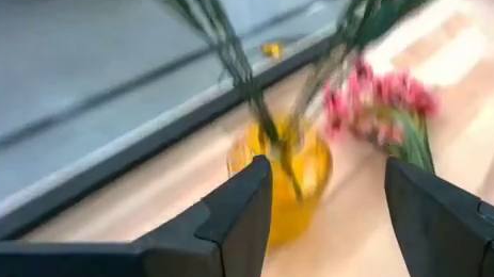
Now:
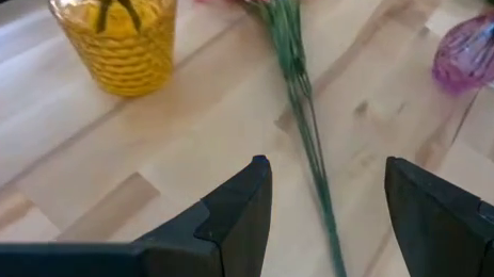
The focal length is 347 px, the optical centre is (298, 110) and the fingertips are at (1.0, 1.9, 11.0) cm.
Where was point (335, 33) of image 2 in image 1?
[466, 165]
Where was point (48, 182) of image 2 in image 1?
out of view
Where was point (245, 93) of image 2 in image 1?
[386, 237]
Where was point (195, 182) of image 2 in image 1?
out of view
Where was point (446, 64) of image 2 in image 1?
out of view
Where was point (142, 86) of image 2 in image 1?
[290, 229]
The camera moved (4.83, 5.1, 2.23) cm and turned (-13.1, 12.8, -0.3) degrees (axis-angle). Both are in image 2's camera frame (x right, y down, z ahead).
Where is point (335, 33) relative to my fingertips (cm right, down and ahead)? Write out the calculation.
Same point in image 1: (466, 165)
Lens distortion: small
With the camera's turn undone = (466, 165) rotated by (13.1, -12.8, 0.3) degrees = (377, 84)
Parallax in y = 84 - 33 = 51 px
Pixels from centre = 84 - 110 = -26 px
Depth = (focal length * move down - pixels from centre * move ahead) / parallax = (347 * 5.1 - (-26) * 2.23) / 51 = (1769.7 - (-57.98)) / 51 = 1827.68 / 51 = 35.8 cm
Right of the camera = (x - centre x) * depth / focal length = (335 - 298) * 35.8 / 347 = 3.8 cm
Down from the camera = (y - centre y) * depth / focal length = (33 - 110) * 35.8 / 347 = -7.9 cm
From the fingertips = (right, down, depth) - fingertips = (3.8, -7.9, 35.8) - (1.0, 1.9, 11.0) = (2.8, -9.8, 24.8) cm
If I closed now, would that point be between the fingertips? no
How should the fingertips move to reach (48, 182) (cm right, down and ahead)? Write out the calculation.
Same point in image 1: out of view, so can't triangulate
Estimated depth ~ 21.7 cm
Right of the camera ~ -15.9 cm
Down from the camera ~ 4.6 cm
From the fingertips = (right, down, depth) - fingertips = (-15.9, 4.6, 21.7) - (1.0, 1.9, 11.0) = (-16.9, 2.7, 10.7) cm
If I closed now, would that point be between the fingertips? no
